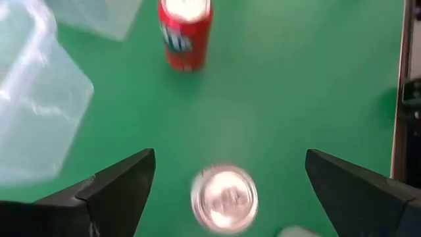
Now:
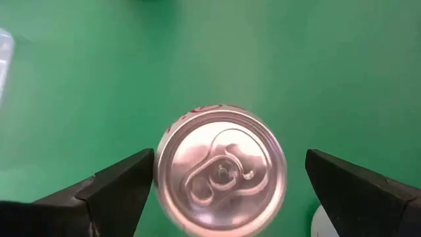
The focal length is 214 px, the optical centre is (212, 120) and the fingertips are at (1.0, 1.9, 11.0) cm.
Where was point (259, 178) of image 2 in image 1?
[244, 202]
